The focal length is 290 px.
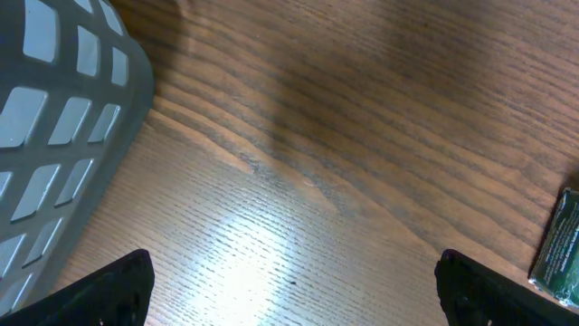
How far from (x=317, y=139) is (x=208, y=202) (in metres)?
0.09

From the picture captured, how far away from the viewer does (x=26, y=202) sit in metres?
0.13

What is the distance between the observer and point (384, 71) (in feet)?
0.61

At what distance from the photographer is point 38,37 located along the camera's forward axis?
0.325ft

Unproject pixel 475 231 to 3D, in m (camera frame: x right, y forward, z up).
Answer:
(0.116, 0.186, -0.043)

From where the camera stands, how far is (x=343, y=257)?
0.20 metres

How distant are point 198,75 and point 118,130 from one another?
62mm

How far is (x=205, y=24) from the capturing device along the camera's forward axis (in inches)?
7.75

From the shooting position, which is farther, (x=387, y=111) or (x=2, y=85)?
(x=387, y=111)

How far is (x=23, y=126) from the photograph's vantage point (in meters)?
0.10

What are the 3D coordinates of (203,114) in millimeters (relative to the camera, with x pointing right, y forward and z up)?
(-61, 200, 34)

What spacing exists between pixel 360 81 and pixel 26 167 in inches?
6.90

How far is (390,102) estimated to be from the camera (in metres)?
0.19

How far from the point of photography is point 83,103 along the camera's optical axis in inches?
5.12

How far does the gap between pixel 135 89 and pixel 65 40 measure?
0.06 meters

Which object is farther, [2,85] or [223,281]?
[223,281]

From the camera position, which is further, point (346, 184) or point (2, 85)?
point (346, 184)

